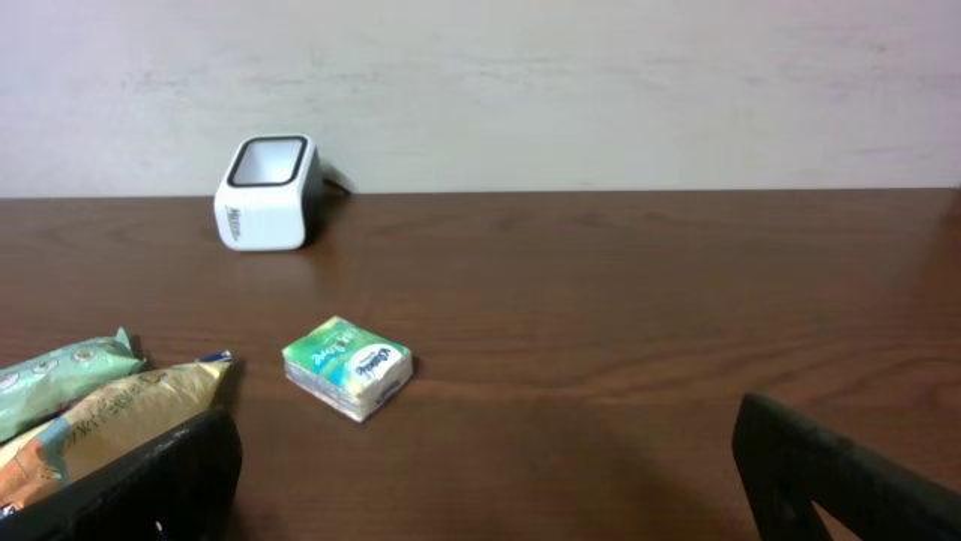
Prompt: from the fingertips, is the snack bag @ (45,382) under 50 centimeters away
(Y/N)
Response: Y

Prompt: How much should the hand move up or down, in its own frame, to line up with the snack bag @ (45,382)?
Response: down: 11.4 centimeters

